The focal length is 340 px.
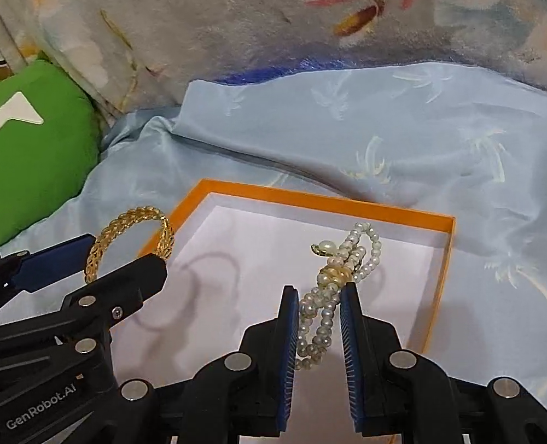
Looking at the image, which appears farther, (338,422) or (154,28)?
(154,28)

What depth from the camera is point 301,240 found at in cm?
24.2

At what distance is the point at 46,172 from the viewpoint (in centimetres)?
41.3

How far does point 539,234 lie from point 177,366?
250 millimetres

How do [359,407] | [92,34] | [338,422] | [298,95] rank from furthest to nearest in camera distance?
[92,34] → [298,95] → [338,422] → [359,407]

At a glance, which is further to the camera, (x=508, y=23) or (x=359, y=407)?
(x=508, y=23)

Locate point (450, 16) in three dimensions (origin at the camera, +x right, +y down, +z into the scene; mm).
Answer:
(141, -173, 215)

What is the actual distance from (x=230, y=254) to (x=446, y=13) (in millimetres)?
265

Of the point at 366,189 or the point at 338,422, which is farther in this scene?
the point at 366,189

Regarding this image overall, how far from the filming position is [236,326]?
21.3 cm

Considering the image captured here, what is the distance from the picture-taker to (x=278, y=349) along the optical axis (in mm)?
82

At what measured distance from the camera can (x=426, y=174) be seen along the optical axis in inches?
8.44

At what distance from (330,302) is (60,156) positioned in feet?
1.537

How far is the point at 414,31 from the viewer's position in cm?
24.2

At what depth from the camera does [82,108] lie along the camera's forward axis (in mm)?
452

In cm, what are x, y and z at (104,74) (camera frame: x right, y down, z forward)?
(-25.2, -20.8, 41.6)

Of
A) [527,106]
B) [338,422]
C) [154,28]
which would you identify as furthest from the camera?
[154,28]

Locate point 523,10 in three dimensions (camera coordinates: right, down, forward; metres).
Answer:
(0.191, -0.169, 0.173)

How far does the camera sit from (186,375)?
0.197m

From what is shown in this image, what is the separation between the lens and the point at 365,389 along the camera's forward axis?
0.067 metres

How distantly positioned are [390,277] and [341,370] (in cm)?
6.6

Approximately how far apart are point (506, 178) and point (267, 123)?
0.658 feet

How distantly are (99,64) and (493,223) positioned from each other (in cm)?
50.3
